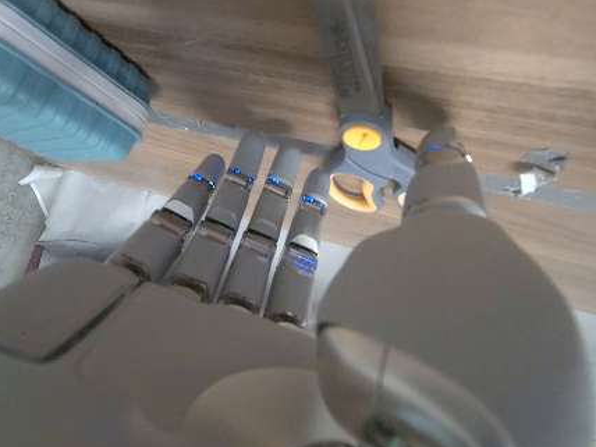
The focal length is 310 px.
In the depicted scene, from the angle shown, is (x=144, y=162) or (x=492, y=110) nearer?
(x=492, y=110)

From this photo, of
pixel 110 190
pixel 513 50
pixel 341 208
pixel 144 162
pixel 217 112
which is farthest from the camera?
pixel 110 190

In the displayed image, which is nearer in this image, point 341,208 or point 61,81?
point 61,81

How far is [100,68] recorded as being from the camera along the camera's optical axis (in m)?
0.145

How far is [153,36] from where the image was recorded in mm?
138

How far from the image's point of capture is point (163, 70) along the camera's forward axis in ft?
0.527

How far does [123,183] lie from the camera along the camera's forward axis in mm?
497

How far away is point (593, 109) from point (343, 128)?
84mm

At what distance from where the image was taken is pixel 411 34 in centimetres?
10.3

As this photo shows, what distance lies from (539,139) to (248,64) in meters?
0.126

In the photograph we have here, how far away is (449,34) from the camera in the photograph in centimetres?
10.0

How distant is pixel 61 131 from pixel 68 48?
3.4 centimetres

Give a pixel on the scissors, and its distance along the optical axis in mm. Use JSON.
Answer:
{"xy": [354, 71], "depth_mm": 110}

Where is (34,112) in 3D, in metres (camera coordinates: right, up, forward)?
(-0.116, 0.045, 0.130)

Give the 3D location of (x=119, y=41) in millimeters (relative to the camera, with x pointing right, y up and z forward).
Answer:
(-88, 82, 147)

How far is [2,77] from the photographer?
11.8 cm

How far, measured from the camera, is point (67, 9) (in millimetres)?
136

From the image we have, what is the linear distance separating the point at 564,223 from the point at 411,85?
144 millimetres
